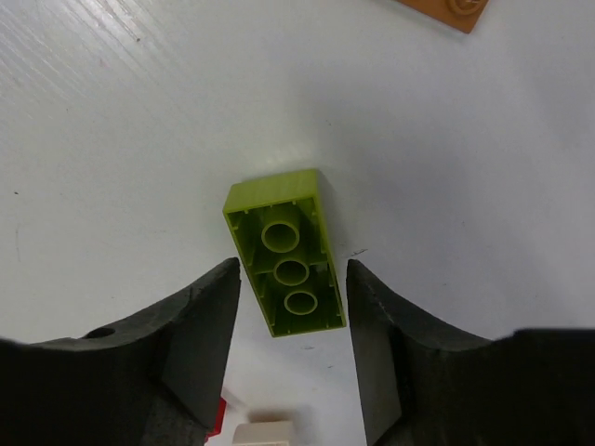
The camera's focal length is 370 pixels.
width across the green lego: 32 mm
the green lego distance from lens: 126 mm
